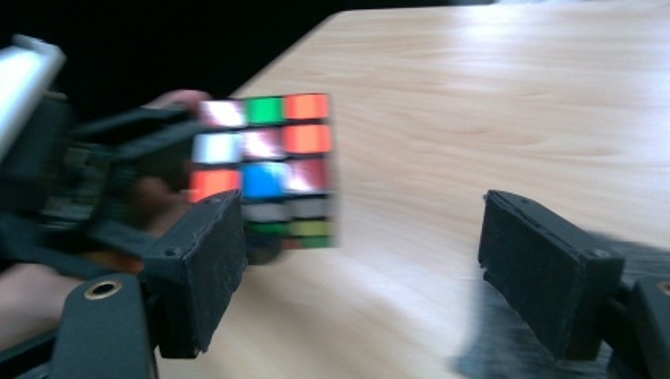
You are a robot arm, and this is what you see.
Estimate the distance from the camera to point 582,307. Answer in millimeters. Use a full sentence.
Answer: Measured from the camera, point 582,307 is 66 mm away.
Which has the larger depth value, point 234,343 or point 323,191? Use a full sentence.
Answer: Of point 234,343 and point 323,191, the camera is farther from point 234,343.
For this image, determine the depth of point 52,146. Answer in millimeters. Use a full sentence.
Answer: The scene depth at point 52,146 is 153 mm.
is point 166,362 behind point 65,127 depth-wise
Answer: yes
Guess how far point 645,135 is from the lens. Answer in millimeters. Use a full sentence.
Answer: From the viewpoint of this photo, point 645,135 is 253 mm away.
